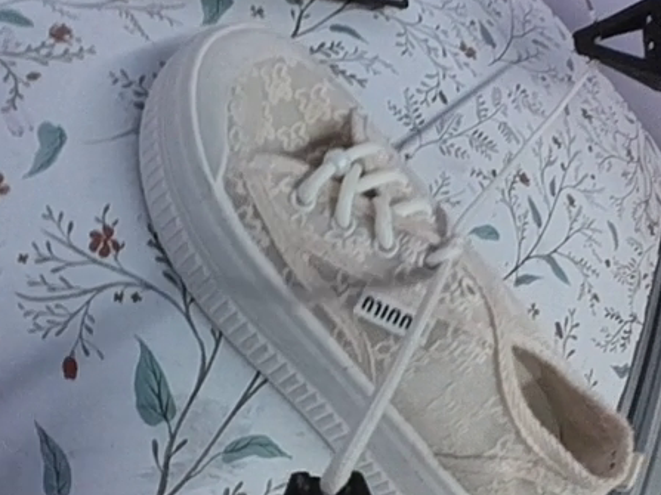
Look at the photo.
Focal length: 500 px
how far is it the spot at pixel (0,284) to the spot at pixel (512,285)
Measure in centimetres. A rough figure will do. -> Best guess: 26 centimetres.
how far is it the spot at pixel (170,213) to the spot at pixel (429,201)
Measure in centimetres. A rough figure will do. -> Best guess: 10 centimetres.
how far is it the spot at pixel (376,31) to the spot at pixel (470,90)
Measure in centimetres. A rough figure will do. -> Best guess: 8 centimetres.
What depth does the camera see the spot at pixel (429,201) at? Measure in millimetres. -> About 187 millimetres.
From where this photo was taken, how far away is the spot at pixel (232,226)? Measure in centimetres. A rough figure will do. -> About 16 centimetres from the camera.
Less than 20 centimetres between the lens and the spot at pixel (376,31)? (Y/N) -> N
